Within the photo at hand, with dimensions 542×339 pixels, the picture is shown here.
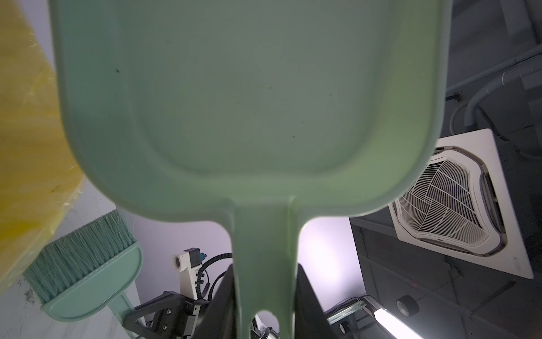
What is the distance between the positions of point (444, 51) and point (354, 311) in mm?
1122

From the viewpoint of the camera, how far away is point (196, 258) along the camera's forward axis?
1.291ft

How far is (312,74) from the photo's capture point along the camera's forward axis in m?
0.08

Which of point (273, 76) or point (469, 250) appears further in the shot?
point (469, 250)

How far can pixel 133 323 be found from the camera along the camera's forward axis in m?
0.30

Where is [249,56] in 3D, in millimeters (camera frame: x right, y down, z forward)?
(-7, -44, 81)

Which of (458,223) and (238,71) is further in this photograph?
(458,223)

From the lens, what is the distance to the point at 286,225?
75 millimetres

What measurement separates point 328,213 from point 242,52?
0.07 meters

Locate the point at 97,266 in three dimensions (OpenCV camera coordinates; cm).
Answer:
(-25.7, 14.2, 29.0)

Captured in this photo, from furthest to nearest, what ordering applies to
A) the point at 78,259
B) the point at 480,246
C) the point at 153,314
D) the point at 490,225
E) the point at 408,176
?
the point at 480,246 → the point at 490,225 → the point at 153,314 → the point at 78,259 → the point at 408,176

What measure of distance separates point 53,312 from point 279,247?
364mm

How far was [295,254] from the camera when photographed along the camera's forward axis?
7.3 cm

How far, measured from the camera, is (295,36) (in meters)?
0.08

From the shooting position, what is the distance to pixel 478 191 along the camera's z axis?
1335 mm

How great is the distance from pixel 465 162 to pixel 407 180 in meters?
1.90

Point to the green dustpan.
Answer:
(249, 102)

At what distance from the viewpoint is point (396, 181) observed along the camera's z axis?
0.08 m
